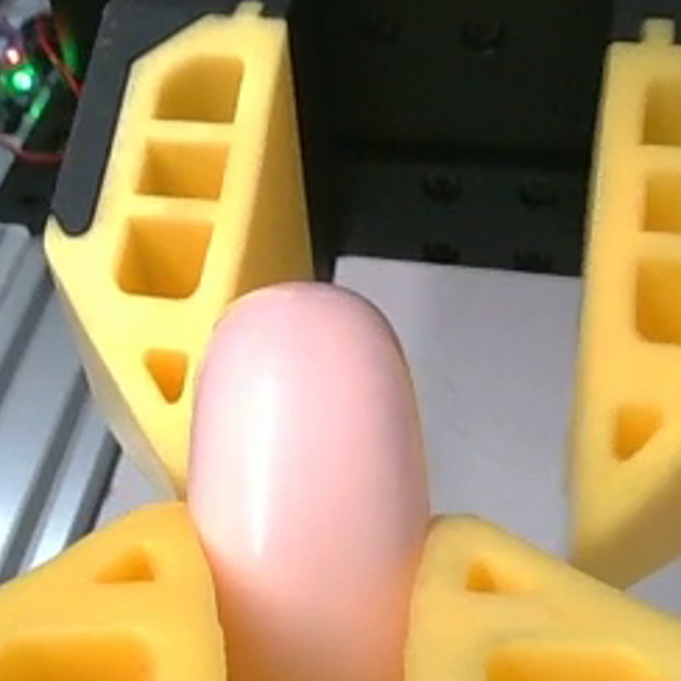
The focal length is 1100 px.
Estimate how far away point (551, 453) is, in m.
0.35
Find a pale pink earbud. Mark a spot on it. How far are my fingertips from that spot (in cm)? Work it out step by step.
Where the fingertips would meet: pixel (322, 580), depth: about 9.4 cm
Pale pink earbud: pixel (308, 492), depth: about 8.1 cm
Ahead = object depth - fingertip depth = 8.1 - 9.4 = -1.3 cm
Right of the fingertips: about -0.1 cm
Down from the fingertips: about -1.1 cm
Distance = sqrt(ahead^2 + right^2 + down^2) = sqrt((-1.3)^2 + (-0.1)^2 + (-1.1)^2) = 1.7 cm
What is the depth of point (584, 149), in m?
0.17
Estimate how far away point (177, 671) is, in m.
0.07
